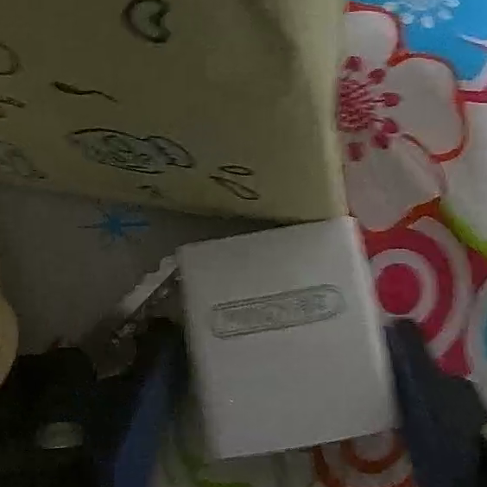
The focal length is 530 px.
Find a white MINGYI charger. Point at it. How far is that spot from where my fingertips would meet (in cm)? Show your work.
Where the fingertips would meet: at (285, 344), depth ≈ 12.9 cm
White MINGYI charger: at (282, 318), depth ≈ 10.6 cm
Forward = object depth - fingertip depth = 10.6 - 12.9 = -2.3 cm
Right of the fingertips ≈ -0.1 cm
Down from the fingertips ≈ -1.2 cm
Straight-line distance = √(forward² + right² + down²) = √((-2.3)² + (-0.1)² + (-1.2)²) = 2.6 cm
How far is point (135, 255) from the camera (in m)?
0.14
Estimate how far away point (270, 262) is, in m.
0.11
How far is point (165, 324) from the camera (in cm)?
11.2
